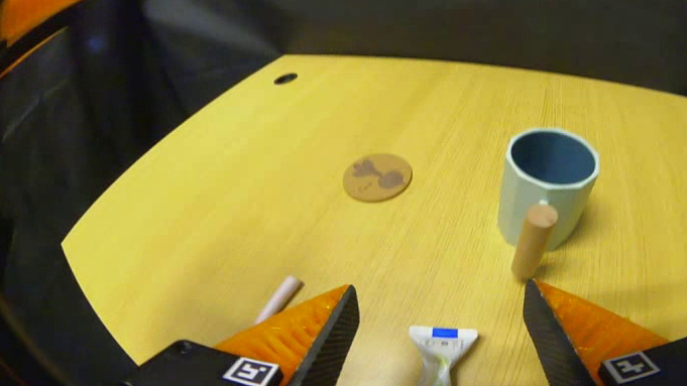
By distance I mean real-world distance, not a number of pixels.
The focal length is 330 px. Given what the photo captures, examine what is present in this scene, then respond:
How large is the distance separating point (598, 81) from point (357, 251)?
560mm

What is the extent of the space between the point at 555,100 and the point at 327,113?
0.38m

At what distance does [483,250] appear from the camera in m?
0.28

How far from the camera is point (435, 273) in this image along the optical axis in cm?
27.7

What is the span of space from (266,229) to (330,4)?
0.54m

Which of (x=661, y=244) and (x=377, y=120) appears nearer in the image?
(x=661, y=244)

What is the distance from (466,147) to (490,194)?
94mm

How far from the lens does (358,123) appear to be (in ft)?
1.58

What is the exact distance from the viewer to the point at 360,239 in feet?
1.07

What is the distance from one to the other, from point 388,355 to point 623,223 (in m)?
0.28

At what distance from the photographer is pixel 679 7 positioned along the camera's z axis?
0.22 m

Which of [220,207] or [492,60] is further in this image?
[492,60]

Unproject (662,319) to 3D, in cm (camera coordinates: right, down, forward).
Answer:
(25.6, 14.6, 15.7)

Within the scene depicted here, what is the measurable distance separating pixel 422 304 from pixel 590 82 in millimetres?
544

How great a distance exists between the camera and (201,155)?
525mm

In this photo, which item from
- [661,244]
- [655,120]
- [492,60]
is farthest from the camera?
[492,60]

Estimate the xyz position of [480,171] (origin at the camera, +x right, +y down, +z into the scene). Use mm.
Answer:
(158, -26, 350)

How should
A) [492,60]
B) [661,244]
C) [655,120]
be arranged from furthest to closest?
1. [492,60]
2. [655,120]
3. [661,244]

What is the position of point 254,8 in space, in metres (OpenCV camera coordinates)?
(-0.259, -0.487, 0.661)

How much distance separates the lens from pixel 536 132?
238 mm

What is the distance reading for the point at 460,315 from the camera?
0.789 feet

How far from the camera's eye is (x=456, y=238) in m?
0.30
